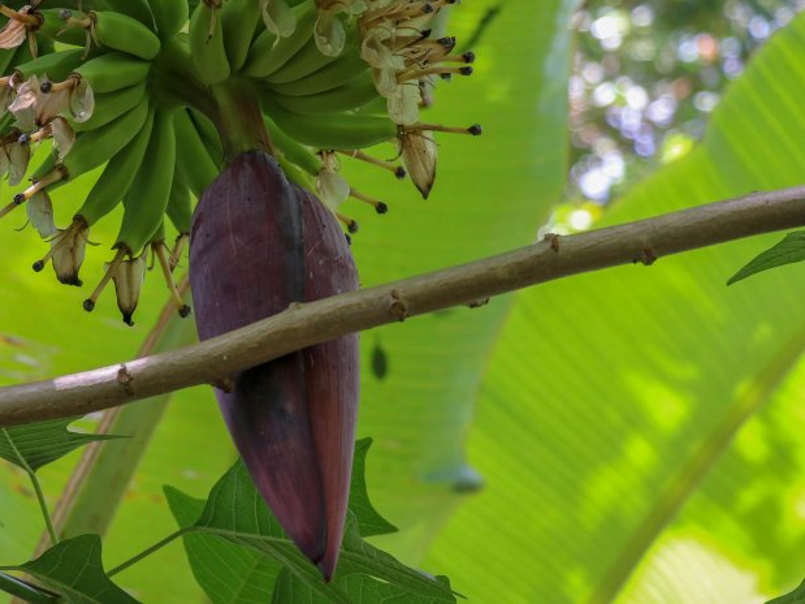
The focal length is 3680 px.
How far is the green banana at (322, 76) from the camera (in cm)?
205.3
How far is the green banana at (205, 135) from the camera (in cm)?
215.4
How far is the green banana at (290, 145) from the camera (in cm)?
214.4
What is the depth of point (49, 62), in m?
2.02
